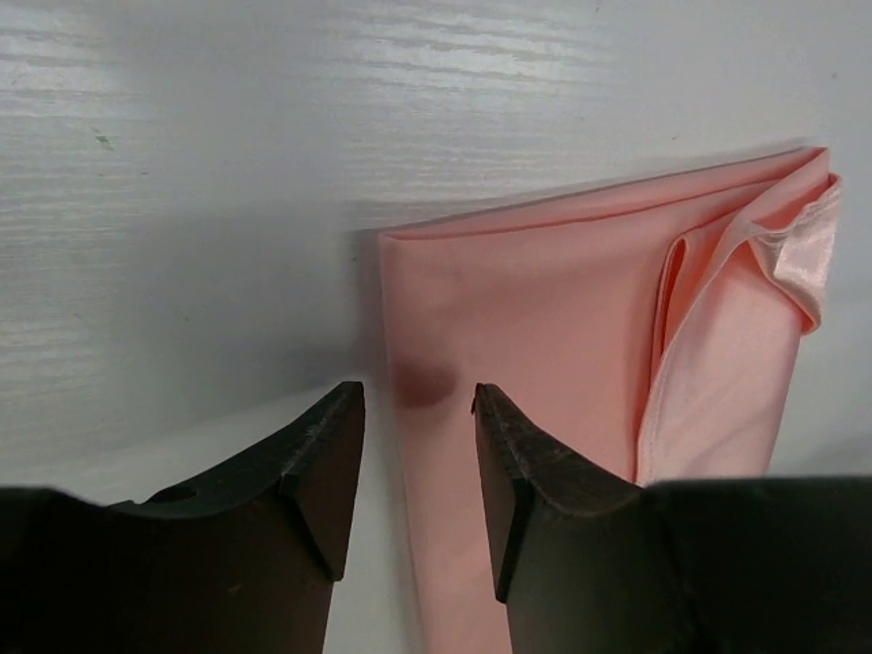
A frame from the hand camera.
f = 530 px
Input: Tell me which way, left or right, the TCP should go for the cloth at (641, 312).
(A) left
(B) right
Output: (B)
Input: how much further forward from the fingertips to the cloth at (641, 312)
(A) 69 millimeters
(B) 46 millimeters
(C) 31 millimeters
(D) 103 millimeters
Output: (B)
